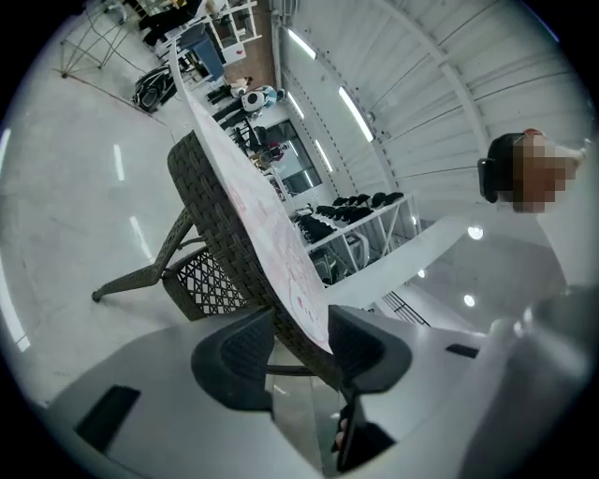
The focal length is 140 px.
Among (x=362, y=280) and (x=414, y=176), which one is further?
(x=414, y=176)

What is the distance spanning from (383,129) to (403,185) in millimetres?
1221

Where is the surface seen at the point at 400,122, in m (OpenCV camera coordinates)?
(1.691, -1.980, 1.696)

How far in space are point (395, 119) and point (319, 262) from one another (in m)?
2.768

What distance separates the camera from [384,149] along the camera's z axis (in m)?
2.438

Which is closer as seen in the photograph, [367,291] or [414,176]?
[367,291]

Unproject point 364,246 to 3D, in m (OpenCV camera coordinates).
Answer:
(0.655, 0.092, 1.378)

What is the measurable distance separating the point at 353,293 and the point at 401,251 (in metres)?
0.692

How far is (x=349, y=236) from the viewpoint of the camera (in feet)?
5.186

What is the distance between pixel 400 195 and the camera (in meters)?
1.295

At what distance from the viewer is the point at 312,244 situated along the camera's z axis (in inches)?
50.74

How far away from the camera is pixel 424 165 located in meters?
1.752

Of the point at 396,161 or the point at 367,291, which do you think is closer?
the point at 367,291

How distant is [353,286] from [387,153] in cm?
284.9

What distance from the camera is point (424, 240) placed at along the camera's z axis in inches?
49.06

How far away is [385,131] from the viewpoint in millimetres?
2131

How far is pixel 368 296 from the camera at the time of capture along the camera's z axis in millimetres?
1195

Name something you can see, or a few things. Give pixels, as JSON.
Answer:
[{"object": "dark woven wicker table", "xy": [211, 196]}]
